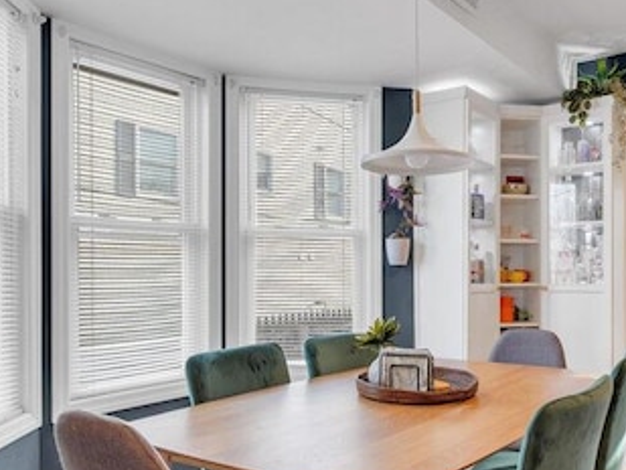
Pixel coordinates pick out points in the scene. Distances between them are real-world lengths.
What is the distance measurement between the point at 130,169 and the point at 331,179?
1168 millimetres

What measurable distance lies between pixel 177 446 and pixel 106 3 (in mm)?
1925

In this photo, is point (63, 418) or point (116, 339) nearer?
point (63, 418)

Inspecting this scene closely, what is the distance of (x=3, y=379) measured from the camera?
2579mm

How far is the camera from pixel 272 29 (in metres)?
2.94

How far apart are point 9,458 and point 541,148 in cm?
328

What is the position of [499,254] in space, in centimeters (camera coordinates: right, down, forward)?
(119, 12, 382)

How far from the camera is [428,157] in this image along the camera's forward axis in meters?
2.25

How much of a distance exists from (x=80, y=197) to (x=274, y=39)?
116 centimetres

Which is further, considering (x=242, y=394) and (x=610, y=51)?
(x=610, y=51)

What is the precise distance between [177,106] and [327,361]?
5.31 feet

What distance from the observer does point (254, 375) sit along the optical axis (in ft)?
7.68

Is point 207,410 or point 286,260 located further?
point 286,260

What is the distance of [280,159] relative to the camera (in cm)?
372

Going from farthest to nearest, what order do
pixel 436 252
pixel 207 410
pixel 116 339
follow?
pixel 436 252 > pixel 116 339 > pixel 207 410

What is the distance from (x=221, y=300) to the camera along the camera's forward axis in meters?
3.49

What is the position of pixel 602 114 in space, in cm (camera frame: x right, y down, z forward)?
(172, -72, 354)

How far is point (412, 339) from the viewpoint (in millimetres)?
3753

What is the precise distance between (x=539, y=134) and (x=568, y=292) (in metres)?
1.04

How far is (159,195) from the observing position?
3322 mm

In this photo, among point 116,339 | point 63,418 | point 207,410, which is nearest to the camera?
point 63,418

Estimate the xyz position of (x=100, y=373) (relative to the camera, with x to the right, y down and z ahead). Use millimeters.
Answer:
(-982, 661, 3041)

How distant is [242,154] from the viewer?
3.60 meters
